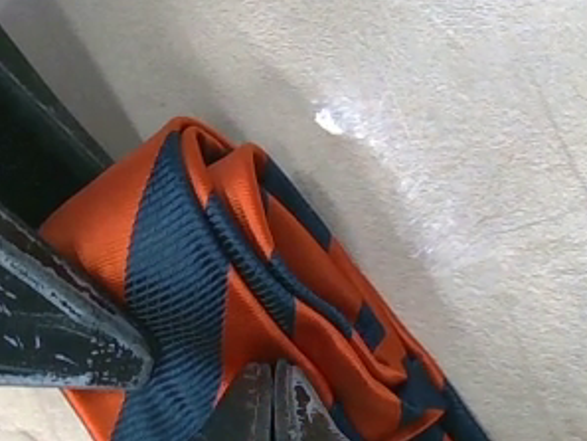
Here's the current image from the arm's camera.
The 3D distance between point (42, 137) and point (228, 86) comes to 45 mm.
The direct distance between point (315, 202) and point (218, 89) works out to 34 mm.
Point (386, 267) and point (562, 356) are 40 mm apart.
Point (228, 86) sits 177 mm from the camera.
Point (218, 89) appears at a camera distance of 178 mm.
